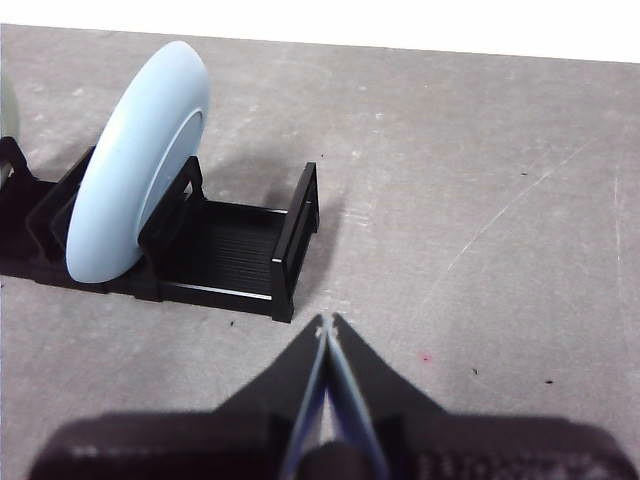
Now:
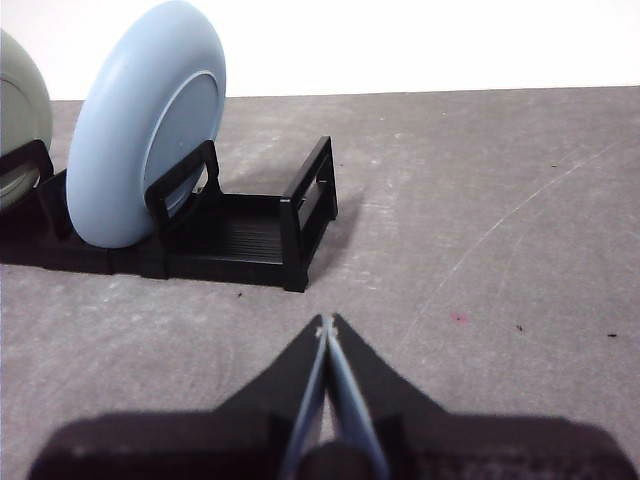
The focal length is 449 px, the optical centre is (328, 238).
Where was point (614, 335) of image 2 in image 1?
[551, 382]
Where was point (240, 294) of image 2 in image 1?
[232, 323]
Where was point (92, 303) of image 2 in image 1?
[93, 329]
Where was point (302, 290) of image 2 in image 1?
[289, 321]
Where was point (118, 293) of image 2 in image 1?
[116, 317]
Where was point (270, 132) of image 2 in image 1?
[246, 99]
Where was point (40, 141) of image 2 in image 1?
[11, 139]
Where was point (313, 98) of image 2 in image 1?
[290, 48]
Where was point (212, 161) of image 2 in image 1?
[196, 176]
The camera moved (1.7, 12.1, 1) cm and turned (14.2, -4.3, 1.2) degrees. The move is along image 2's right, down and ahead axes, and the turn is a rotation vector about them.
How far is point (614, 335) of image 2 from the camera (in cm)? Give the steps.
Same point in image 1: (551, 382)
Lens distortion: small
Without the rotation = (551, 382) rotated by (-14.2, 4.3, -1.2) degrees = (631, 523)
Disparity in y = 523 - 335 = 188 px
Pixels from centre = 523 - 238 = 285 px
Depth = (focal length * move down - pixels from centre * move ahead) / disparity = (449 * 12.1 - 285 * 1) / 188 = (5432.9 - 285) / 188 = 5147.9 / 188 = 27.4 cm
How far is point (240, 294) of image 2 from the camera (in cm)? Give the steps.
Same point in image 1: (232, 323)
Lens distortion: small
Without the rotation = (232, 323) rotated by (-14.2, 4.3, -1.2) degrees = (264, 446)
Disparity in y = 446 - 294 = 152 px
Pixels from centre = 446 - 238 = 208 px
Depth = (focal length * move down - pixels from centre * move ahead) / disparity = (449 * 12.1 - 208 * 1) / 152 = (5432.9 - 208) / 152 = 5224.9 / 152 = 34.4 cm
